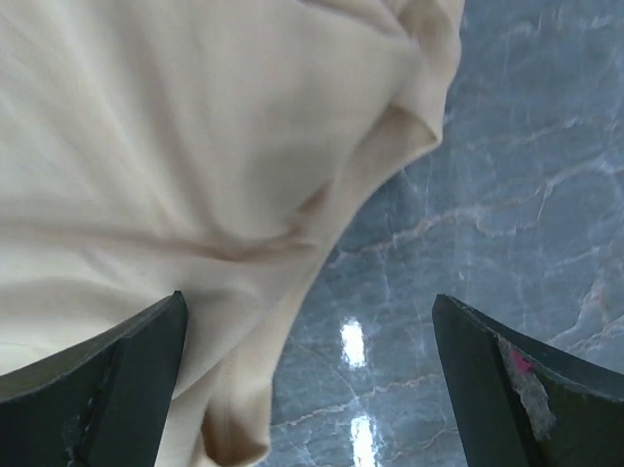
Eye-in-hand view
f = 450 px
[request] Would you say the surface at (38, 50) sits under 10 cm away from the camera? Yes or no?
[reply] no
[request] If I'm looking through this camera, how far away is the surface at (397, 3)?
[reply] Looks like 15.4 cm.
[request] Tell me how far into the scene the surface at (441, 347) sits, measured from the camera.
[reply] 14.1 cm from the camera.
[request] Checking: how far is the surface at (114, 334) from my camera right now?
[reply] Roughly 10.7 cm.
[request] how far away is the surface at (573, 156) from the camera in this shot
[reply] Approximately 18.5 cm.
[request] What's the distance from my viewpoint to the surface at (316, 144)?
[reply] Estimated at 15.9 cm.
[request] How far into the scene is the surface at (194, 6), counting from the camera?
[reply] It's roughly 14.5 cm from the lens.
